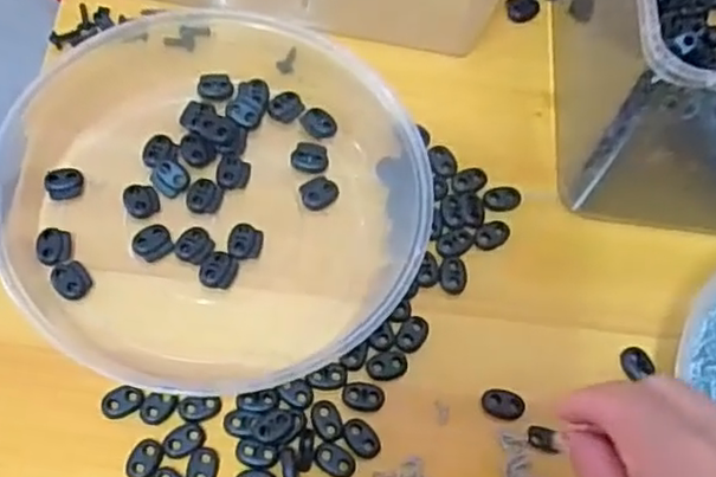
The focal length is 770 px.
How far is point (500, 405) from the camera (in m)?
0.40
